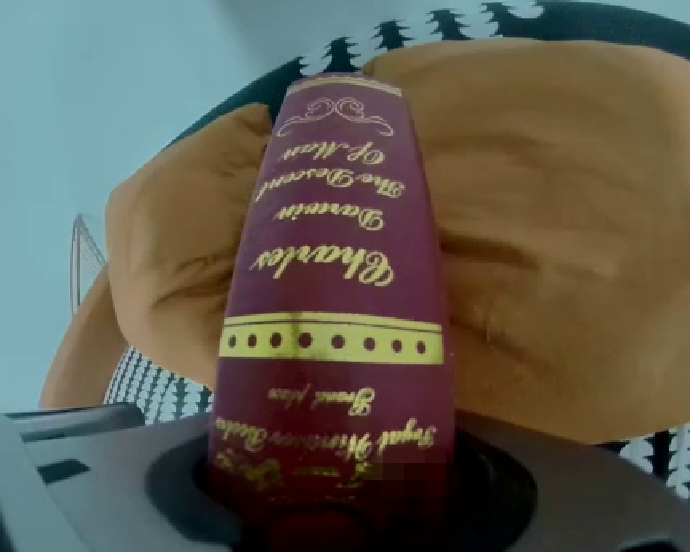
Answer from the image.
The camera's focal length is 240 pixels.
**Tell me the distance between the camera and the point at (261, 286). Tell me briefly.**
Approximately 5.8 centimetres.

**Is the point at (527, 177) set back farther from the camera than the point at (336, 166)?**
Yes

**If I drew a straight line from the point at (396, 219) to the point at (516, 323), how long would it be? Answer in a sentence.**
They're about 11.3 centimetres apart.

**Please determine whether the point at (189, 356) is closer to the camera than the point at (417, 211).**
No

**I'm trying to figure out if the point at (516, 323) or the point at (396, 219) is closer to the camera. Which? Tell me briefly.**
the point at (396, 219)

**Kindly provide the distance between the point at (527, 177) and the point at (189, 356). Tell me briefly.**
Best guess: 37.0 centimetres.

